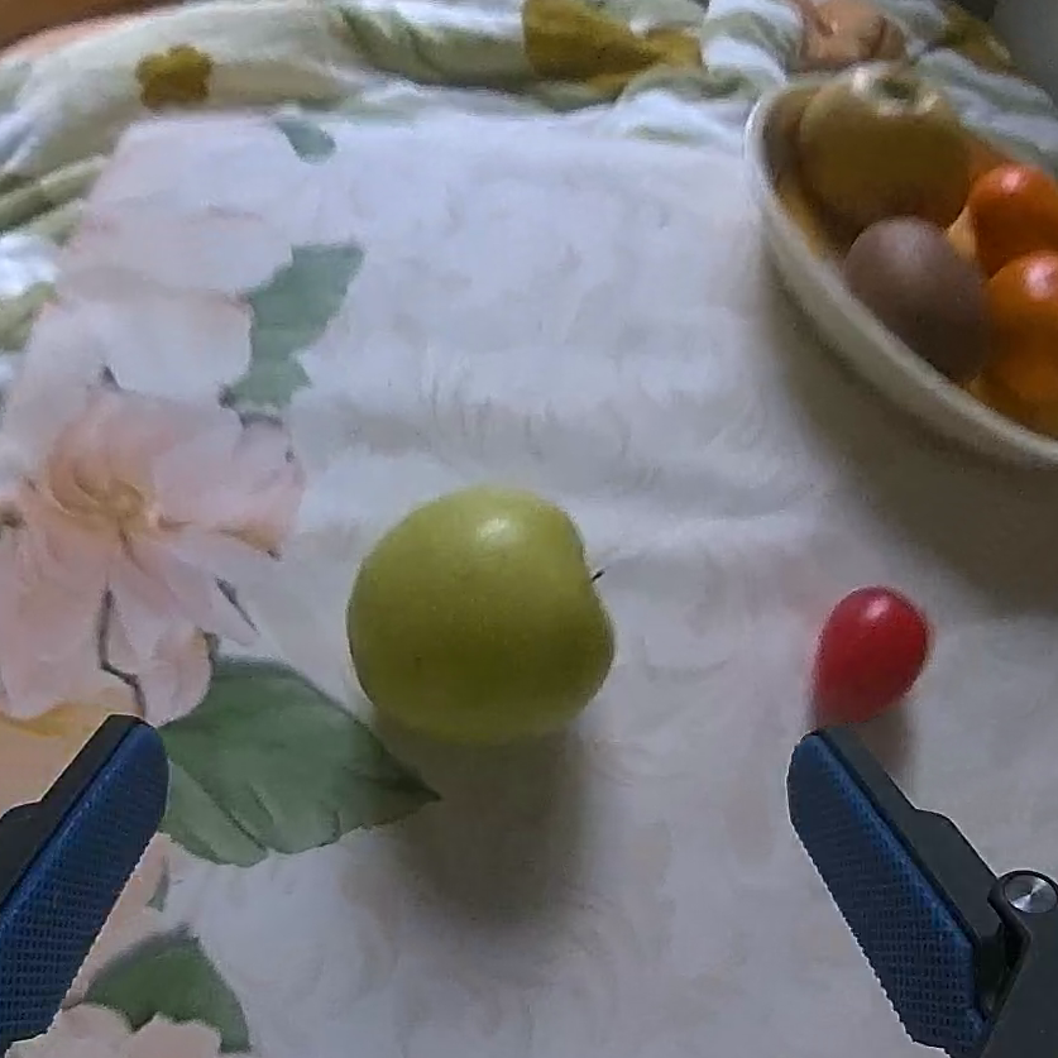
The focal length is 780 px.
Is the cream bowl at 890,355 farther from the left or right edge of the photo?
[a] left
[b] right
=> [a] left
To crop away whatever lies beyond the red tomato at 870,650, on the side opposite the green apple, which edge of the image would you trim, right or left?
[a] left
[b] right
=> [b] right
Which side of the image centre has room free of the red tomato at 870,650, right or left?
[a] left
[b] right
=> [a] left
